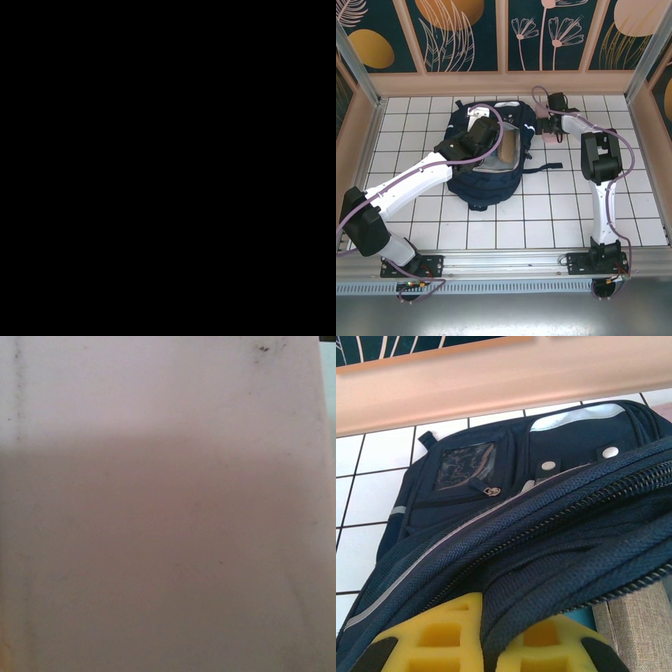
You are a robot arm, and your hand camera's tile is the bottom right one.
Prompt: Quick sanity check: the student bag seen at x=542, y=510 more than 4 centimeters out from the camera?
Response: Yes.

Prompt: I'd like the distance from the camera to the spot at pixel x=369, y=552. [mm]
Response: 375 millimeters.

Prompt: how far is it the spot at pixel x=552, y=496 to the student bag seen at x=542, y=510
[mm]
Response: 5 millimeters.

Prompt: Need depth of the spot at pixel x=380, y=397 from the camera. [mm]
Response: 476 millimeters.

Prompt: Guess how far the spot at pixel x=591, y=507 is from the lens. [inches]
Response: 3.1 inches.

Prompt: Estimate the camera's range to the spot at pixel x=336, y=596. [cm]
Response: 34.5 centimeters.

